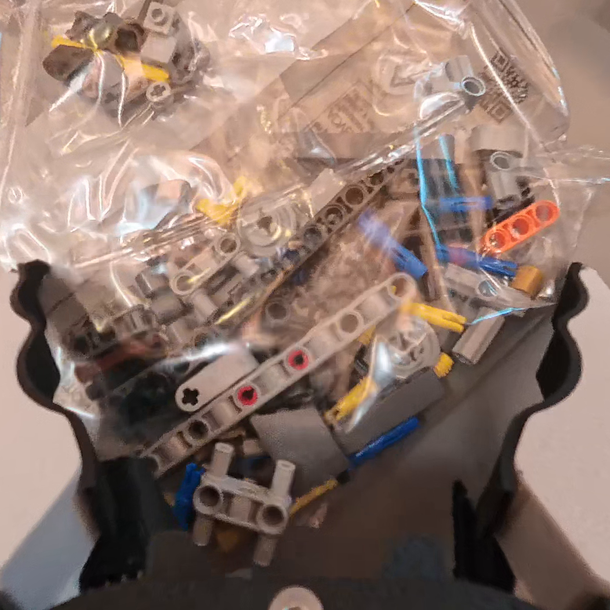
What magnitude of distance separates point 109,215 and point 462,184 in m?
0.106

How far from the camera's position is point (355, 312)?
0.128m

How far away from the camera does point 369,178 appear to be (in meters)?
0.140

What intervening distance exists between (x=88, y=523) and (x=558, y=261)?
13.6cm

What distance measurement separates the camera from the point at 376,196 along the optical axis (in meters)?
0.139

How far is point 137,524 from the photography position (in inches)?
4.93

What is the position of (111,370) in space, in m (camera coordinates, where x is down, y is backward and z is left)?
(0.018, -0.131, 0.054)

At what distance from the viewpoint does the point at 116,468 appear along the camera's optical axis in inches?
5.05

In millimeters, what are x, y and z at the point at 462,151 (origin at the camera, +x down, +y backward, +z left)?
(-47, -141, -48)

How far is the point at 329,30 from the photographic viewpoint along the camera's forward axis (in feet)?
0.479

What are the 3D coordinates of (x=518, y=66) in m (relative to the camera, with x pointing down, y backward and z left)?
(-0.075, -0.145, -0.067)

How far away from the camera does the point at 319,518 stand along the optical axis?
13.1 centimetres

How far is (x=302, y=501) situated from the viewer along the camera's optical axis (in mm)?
127

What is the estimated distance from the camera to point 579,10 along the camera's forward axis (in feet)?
0.487
